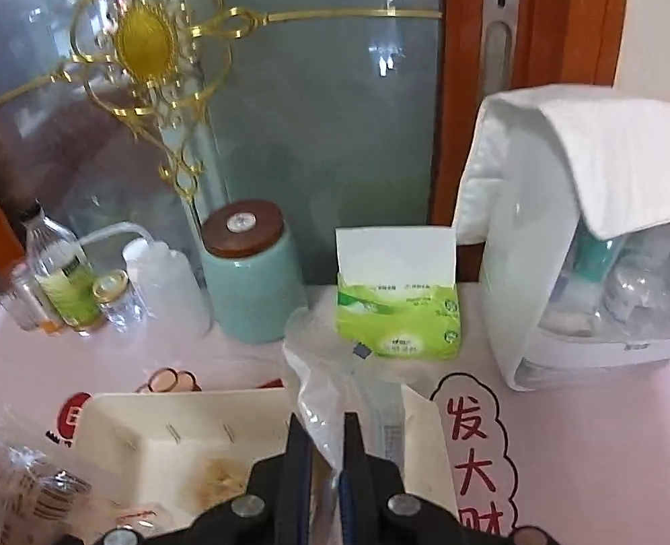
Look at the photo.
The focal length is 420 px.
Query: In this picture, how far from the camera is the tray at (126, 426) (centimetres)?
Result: 34.6
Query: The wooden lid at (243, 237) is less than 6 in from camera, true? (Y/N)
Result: N
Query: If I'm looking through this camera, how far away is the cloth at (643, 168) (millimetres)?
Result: 211
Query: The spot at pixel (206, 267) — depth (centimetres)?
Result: 40.1
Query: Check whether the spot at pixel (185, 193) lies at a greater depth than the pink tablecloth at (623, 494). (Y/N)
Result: Y
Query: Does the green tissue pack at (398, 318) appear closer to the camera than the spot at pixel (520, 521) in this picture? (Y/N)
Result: N
